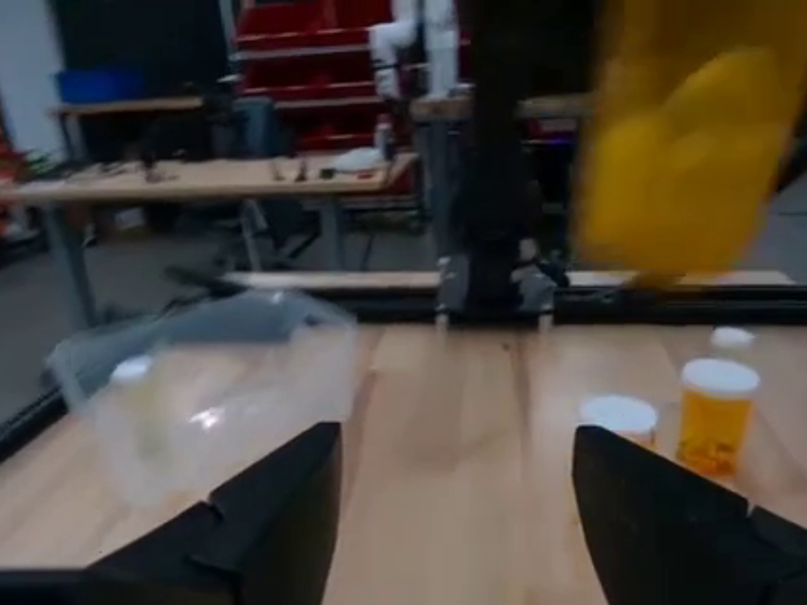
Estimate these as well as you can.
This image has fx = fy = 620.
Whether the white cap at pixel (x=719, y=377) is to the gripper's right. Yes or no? Yes
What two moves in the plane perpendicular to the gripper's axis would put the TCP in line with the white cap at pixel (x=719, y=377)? Move the gripper 18.7 centimeters to the right and 9.7 centimeters down.
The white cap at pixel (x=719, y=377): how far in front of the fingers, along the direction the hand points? 27.6 centimeters in the pointing direction.
